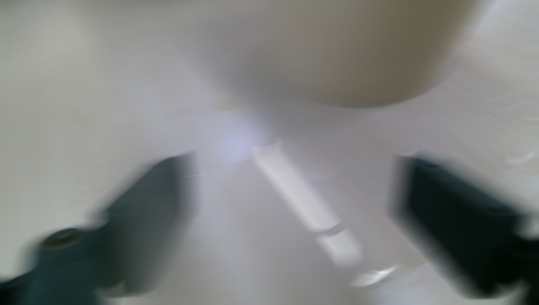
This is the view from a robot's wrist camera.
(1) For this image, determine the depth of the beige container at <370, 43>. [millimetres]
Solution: 141
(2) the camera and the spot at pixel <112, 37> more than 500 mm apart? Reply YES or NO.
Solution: NO
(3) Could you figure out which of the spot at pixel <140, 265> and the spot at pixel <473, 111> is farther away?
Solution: spot at pixel <473, 111>
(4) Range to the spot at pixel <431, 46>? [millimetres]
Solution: 148
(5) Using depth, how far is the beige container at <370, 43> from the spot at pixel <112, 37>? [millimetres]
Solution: 223
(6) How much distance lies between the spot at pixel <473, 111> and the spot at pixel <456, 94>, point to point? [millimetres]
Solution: 15
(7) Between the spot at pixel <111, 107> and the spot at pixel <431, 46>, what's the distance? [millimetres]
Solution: 208
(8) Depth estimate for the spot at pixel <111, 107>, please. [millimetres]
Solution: 197
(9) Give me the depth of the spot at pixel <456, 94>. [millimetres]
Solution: 179
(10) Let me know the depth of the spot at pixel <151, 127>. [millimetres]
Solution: 184
